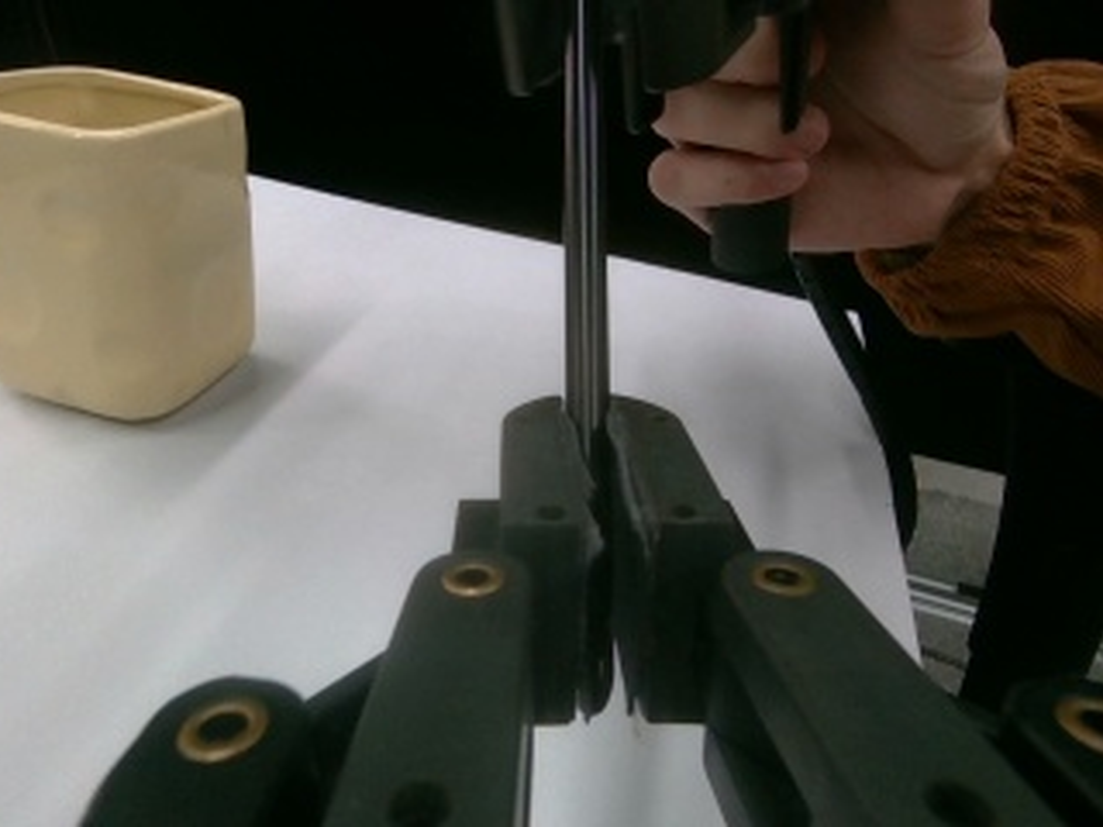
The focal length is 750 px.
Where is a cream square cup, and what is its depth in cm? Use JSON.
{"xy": [84, 163], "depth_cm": 22.4}
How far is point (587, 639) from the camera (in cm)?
8.7
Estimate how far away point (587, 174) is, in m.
0.112
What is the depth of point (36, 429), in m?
0.272
